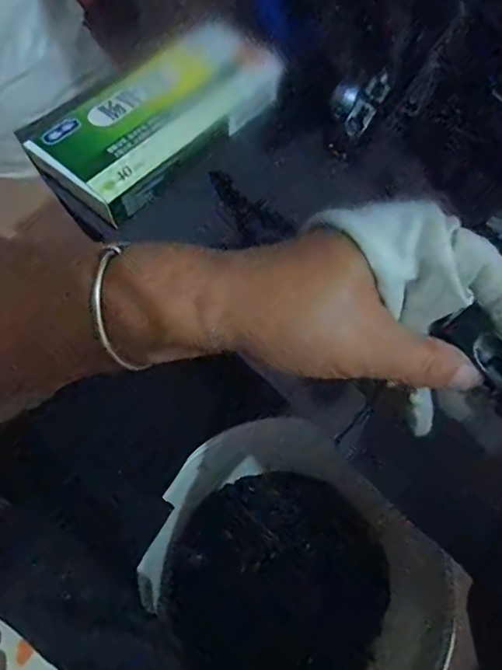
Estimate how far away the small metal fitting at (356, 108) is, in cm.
36.2
